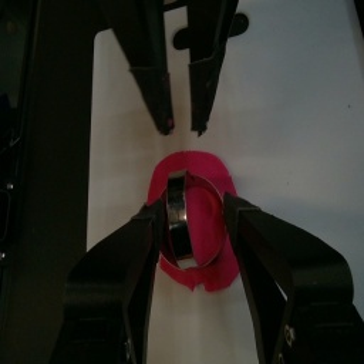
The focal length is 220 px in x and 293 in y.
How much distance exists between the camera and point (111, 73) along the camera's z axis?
0.25 metres

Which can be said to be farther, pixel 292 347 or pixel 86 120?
pixel 86 120

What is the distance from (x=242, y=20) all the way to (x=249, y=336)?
8.76 inches

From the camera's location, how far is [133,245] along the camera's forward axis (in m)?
0.09

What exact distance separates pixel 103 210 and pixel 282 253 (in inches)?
7.10

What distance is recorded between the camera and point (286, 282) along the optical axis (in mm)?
74

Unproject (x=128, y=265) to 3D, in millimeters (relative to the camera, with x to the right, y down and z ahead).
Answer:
(-18, 22, 78)

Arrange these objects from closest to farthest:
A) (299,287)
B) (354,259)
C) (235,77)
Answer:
1. (299,287)
2. (354,259)
3. (235,77)

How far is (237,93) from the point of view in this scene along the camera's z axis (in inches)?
8.39

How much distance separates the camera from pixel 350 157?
0.590ft

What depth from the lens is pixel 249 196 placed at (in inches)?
7.53

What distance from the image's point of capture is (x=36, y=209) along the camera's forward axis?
23.7cm

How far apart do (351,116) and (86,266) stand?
0.22 metres

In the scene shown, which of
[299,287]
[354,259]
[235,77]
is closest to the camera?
[299,287]

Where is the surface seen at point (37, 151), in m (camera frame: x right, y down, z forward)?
(-0.164, -0.027, 0.253)

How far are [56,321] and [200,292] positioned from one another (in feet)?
0.45

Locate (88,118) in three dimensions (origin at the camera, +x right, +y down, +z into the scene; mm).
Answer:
(-102, -53, 246)

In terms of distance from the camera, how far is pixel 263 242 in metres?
0.09

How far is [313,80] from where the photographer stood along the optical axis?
0.654 ft

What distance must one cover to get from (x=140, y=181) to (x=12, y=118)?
0.607ft

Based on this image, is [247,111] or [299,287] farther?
[247,111]

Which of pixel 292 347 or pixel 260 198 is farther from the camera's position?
pixel 260 198
